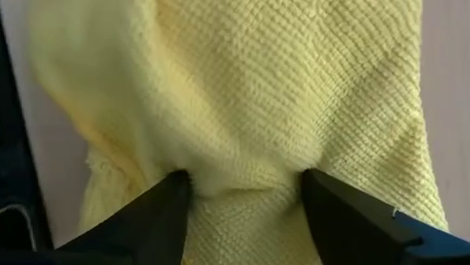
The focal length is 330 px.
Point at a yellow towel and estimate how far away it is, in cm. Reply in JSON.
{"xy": [226, 56], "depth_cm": 8.8}
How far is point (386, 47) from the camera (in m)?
0.09
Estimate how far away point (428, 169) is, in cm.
9.3
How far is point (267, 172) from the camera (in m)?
0.10
